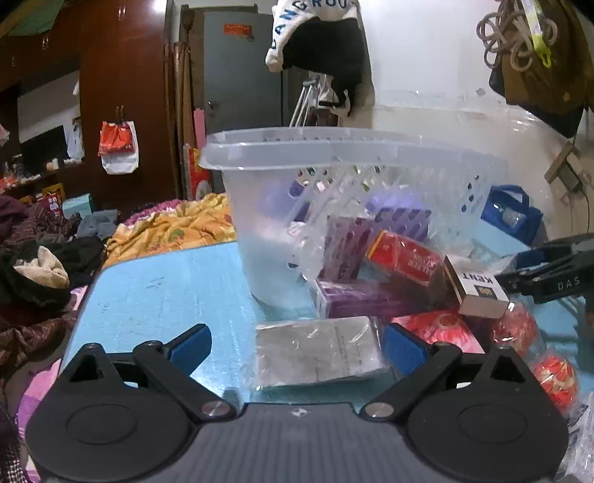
Let me know whether the silver wrapped packet is farther from the camera than 11 centimetres. (yes/no) Answer: yes
Is the spot at pixel (325, 374) further away from the camera than the spot at pixel (94, 292)? (yes/no) Answer: no
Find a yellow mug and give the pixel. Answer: No yellow mug in view, so I can't say.
At which pixel can you see the blue worktop, and how far away, in centimeters? Answer: (156, 294), 24.0 centimetres
Can you tell how far the spot at pixel (488, 72) is from the camera? Report lengths in centimeters. Answer: 54.5 centimetres
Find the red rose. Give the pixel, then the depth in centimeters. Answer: I don't see a red rose.
